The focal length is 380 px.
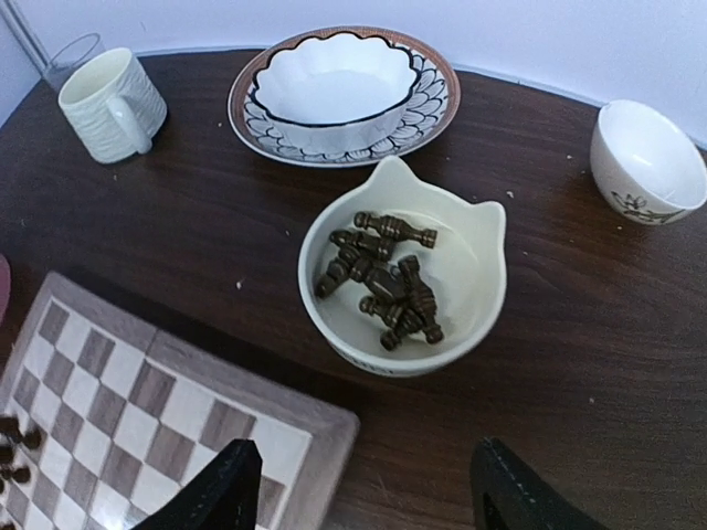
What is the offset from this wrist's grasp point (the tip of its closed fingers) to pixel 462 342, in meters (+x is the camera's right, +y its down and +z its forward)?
(0.057, -0.008, 0.113)

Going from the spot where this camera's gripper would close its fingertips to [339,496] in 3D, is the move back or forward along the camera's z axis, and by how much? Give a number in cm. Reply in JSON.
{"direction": "forward", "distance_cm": 10.7}

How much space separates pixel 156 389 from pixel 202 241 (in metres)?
0.124

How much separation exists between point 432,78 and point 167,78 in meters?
0.325

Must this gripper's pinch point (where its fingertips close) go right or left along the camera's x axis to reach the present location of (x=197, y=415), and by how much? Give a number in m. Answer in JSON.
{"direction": "left", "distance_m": 0.100}

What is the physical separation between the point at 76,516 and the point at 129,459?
0.071 m

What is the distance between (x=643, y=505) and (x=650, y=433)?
0.179ft

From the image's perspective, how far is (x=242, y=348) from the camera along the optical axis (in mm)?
243

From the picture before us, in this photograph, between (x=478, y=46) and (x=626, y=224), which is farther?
(x=478, y=46)

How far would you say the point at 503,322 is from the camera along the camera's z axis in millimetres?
243

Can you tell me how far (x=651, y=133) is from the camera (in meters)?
0.258

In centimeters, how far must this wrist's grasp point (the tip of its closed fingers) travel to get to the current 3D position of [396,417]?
13.6

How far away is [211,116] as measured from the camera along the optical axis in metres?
0.349

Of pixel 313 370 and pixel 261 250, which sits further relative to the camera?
pixel 261 250

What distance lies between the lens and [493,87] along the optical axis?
350mm

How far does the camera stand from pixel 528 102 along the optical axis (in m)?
0.341

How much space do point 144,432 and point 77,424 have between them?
0.200 ft

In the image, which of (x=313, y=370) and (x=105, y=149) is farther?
(x=105, y=149)

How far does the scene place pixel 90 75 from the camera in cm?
29.6

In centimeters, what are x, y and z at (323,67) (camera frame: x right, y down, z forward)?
(-3.5, -18.8, 33.0)

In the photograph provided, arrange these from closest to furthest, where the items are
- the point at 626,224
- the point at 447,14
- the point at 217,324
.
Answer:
the point at 217,324
the point at 626,224
the point at 447,14

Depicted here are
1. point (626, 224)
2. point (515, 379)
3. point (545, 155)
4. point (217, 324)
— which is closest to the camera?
point (515, 379)

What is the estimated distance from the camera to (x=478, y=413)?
0.714ft

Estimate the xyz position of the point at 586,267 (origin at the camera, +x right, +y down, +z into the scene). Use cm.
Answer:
(17.8, 0.5, 25.8)

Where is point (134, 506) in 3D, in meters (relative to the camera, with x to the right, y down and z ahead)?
(-0.142, 0.154, 0.171)

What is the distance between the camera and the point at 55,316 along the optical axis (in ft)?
0.756

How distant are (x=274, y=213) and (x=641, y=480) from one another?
349 mm
